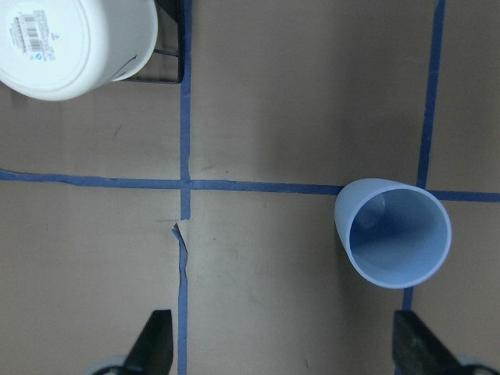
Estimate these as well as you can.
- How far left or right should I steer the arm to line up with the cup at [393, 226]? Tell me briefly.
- 0.123 m to the right, more or less.
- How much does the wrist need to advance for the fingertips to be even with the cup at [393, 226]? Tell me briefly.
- 0.192 m in the pointing direction.
